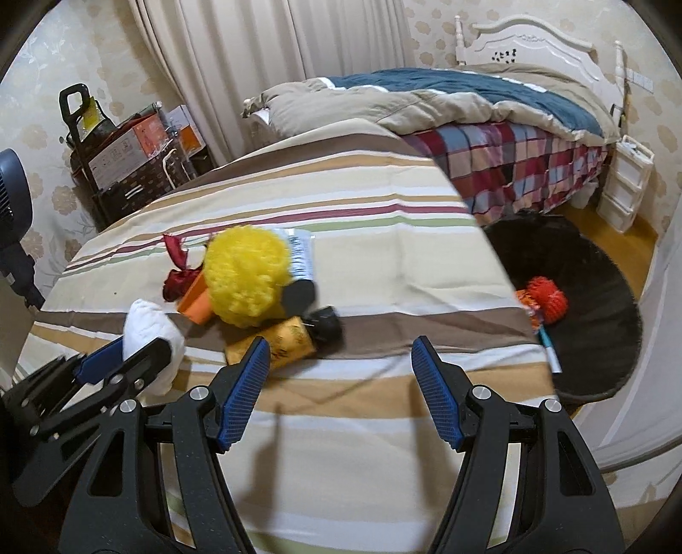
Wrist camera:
For the spot at pixel (x=448, y=73) versus the spot at pixel (x=247, y=391), the deeper object is the spot at pixel (x=448, y=73).
Weighing the spot at pixel (x=316, y=116) against the spot at pixel (x=151, y=163) for camera distance, the nearer is the spot at pixel (x=316, y=116).
The scene depth at the spot at pixel (x=292, y=175) is 32.7 cm.
The real-world distance between the spot at pixel (x=292, y=175) and the spot at pixel (x=448, y=73) is approximately 152.5 cm.
